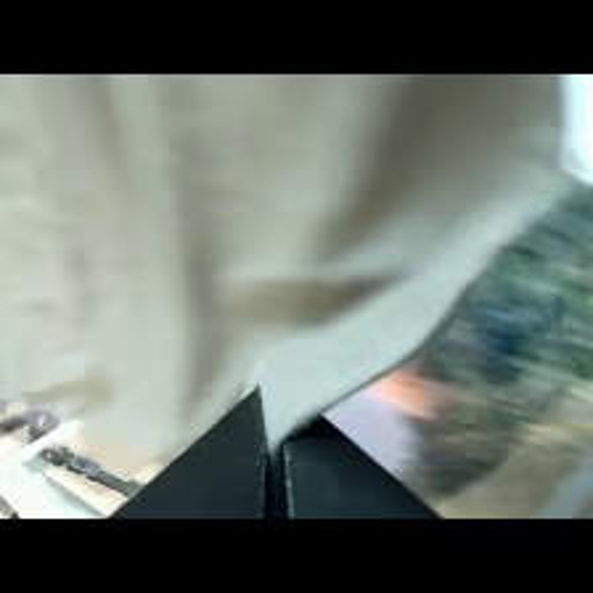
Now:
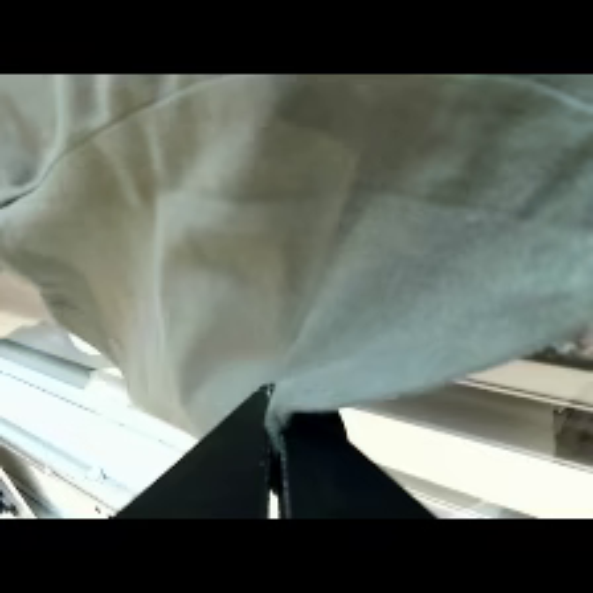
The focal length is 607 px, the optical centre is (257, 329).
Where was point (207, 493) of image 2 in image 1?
on the gripper
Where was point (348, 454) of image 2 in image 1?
on the gripper
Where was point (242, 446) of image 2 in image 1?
on the gripper
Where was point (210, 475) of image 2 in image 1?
on the gripper
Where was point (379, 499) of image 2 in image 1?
on the gripper
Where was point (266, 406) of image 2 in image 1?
on the gripper
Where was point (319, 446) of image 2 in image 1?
on the gripper
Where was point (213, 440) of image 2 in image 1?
on the gripper
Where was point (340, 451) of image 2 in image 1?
on the gripper
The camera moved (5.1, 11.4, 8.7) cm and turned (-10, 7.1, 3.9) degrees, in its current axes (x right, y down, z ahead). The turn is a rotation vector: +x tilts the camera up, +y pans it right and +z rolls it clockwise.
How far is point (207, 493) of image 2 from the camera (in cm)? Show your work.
Same point in image 1: it moves with the camera, so can't triangulate
Estimated depth ≈ 10.5 cm
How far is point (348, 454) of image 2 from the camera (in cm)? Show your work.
Same point in image 1: it moves with the camera, so can't triangulate
Estimated depth ≈ 12.2 cm
